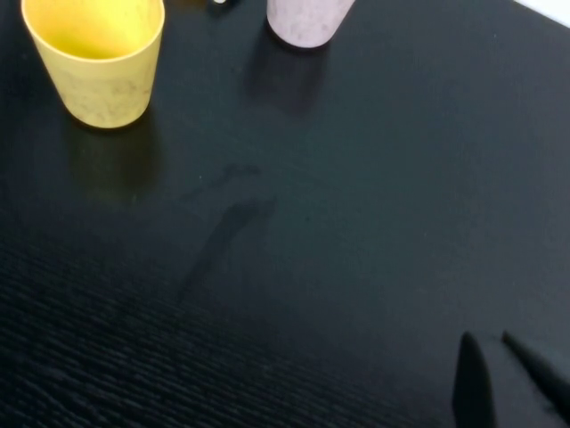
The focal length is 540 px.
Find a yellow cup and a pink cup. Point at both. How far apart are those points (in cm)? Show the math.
Yellow cup: pixel (98, 46), depth ≈ 39.1 cm
Pink cup: pixel (305, 22), depth ≈ 42.6 cm
Gap across the image ≈ 15.4 cm
Depth gap = 42.6 - 39.1 = 3.5 cm
Total distance = √(gap across the image² + depth gap²) = √(15.4² + 3.5²) = 15.8 cm
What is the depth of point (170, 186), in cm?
37.6
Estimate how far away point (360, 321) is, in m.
0.368
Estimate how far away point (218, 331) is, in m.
0.343
